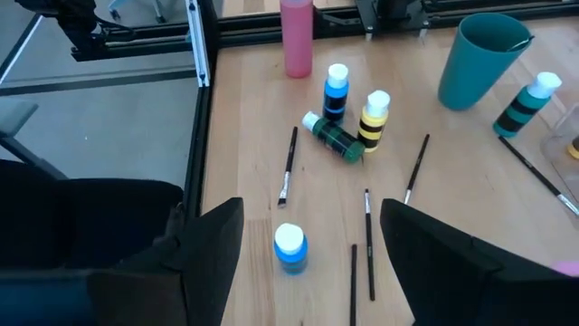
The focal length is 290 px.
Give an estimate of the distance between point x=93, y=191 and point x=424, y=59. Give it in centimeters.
70.9 centimeters
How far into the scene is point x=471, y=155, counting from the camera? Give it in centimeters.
42.6 centimeters
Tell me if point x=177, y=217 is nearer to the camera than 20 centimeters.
nope
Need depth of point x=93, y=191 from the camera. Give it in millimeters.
612 millimeters
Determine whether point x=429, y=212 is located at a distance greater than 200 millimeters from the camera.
yep
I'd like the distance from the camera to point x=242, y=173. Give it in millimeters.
432 millimeters
